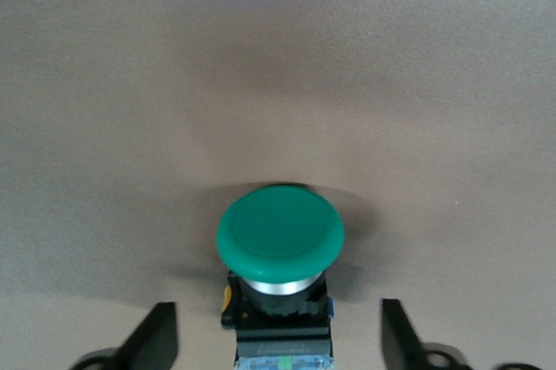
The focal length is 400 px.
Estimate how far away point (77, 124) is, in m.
0.12
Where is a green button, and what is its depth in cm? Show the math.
Pixel: (280, 233)
Edge pixels: (217, 234), (343, 234)
Span in the image = 343 - 217 = 126 px
Physical span: about 3.8 cm
Depth = focal length * physical span / span in the image = 400 * 3.8 / 126 = 12.1 cm
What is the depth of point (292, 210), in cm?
12.6
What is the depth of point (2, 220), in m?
0.14
